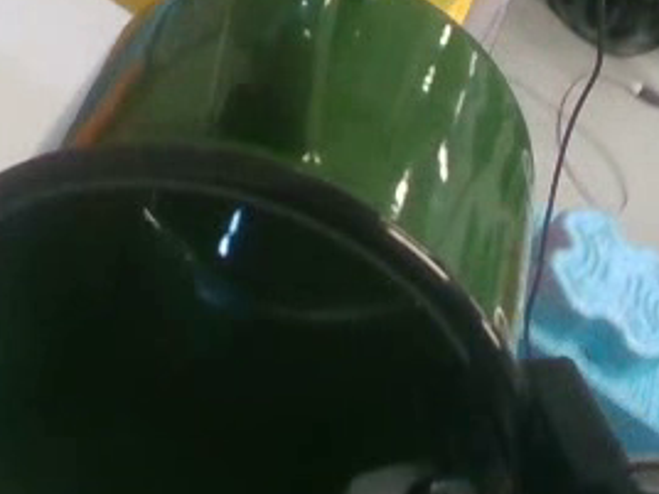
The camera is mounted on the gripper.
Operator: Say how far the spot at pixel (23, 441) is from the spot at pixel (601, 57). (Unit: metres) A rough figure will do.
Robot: 1.81 metres
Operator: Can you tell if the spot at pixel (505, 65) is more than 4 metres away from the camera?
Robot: no
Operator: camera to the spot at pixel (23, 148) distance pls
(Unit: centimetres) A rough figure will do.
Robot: About 63 centimetres.
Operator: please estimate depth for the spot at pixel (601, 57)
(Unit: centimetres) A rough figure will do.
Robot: 196 centimetres from the camera.
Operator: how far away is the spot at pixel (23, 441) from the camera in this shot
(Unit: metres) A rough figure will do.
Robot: The spot at pixel (23, 441) sits about 0.22 metres away.
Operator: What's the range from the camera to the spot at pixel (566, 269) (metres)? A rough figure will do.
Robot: 1.14 metres or so.
